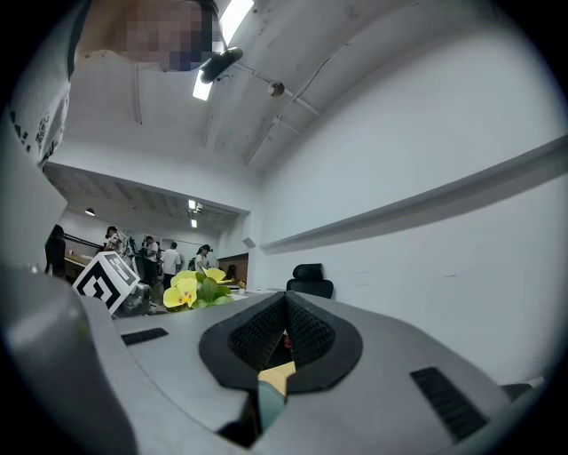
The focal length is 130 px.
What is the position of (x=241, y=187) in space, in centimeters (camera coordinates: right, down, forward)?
(-86.3, -77.7, 254.0)

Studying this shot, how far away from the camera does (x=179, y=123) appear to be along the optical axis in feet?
5.794

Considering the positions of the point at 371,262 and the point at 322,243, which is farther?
the point at 322,243

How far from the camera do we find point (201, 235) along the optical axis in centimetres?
565.6

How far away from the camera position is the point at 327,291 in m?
1.077

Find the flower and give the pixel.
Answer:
(192,291)

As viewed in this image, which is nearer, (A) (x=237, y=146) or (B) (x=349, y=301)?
(B) (x=349, y=301)

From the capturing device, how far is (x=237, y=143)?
2368mm

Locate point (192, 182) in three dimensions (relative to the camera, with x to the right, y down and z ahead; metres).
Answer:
(-1.631, -0.762, 2.013)

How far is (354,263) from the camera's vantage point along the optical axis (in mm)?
1018

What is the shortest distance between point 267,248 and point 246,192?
1190 mm

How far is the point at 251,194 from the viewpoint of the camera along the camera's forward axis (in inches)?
103.24

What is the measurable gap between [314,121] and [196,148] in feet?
7.262

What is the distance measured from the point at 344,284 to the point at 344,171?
3.324 feet

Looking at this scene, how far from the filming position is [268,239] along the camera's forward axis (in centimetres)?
205.7

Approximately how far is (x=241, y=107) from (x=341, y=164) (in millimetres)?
1864

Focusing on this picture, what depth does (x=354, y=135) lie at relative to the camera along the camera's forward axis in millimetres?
1072
